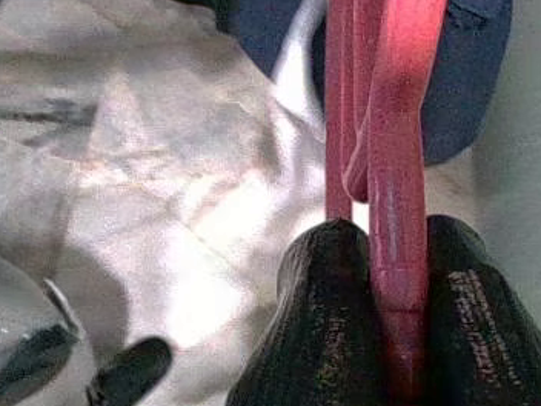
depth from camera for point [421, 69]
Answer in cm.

7.0 centimetres

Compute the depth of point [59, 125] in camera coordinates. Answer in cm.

105.7 centimetres

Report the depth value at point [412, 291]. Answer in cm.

6.8 centimetres

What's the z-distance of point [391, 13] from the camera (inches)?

2.7 inches

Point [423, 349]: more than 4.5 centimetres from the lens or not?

yes

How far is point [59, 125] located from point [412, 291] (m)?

1.060 metres

